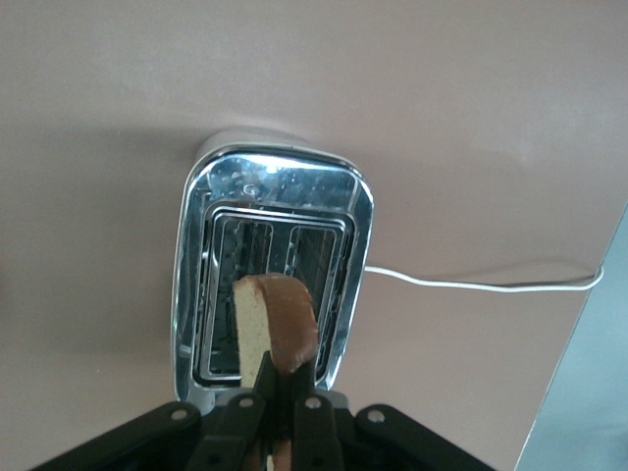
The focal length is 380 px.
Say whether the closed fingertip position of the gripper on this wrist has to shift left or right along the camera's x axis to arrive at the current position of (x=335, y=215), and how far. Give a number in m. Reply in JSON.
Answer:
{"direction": "right", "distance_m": 0.026}

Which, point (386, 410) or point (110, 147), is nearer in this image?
point (386, 410)

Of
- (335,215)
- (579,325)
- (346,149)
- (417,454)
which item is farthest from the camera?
(579,325)

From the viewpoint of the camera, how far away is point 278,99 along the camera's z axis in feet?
1.441

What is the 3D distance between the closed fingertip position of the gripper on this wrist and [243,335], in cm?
2.8

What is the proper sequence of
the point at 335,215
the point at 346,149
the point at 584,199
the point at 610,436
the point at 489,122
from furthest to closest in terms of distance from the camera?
the point at 610,436, the point at 584,199, the point at 489,122, the point at 346,149, the point at 335,215

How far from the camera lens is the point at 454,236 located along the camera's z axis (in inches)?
22.05

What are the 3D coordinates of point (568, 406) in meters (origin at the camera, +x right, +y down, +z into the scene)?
(0.510, 0.343, 0.760)

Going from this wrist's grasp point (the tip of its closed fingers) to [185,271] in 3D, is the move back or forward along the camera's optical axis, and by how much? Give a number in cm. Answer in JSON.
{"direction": "forward", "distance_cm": 13.0}

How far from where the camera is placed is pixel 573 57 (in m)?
0.514

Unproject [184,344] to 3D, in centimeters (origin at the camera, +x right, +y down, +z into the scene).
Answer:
(-10.9, 8.9, 31.3)

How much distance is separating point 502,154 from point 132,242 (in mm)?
506

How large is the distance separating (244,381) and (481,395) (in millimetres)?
645

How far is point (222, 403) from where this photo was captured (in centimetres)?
12.3

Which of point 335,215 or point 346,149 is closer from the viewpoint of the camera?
point 335,215

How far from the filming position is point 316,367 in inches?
14.18

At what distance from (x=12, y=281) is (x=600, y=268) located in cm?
86.9

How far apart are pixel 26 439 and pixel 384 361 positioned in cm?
50.4

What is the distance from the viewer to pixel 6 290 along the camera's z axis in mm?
432

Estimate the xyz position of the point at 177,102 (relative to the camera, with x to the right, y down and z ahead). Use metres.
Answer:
(-0.153, -0.148, 0.414)

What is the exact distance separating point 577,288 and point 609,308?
0.108 metres

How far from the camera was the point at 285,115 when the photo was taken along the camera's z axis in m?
0.447

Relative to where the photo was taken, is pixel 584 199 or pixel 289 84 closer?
pixel 289 84

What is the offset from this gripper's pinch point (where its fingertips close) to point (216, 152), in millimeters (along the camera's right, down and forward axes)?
(-62, -121, 111)

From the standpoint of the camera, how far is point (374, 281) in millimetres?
550

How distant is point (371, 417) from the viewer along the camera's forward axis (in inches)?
4.29

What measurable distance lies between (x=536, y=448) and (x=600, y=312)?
1.048ft
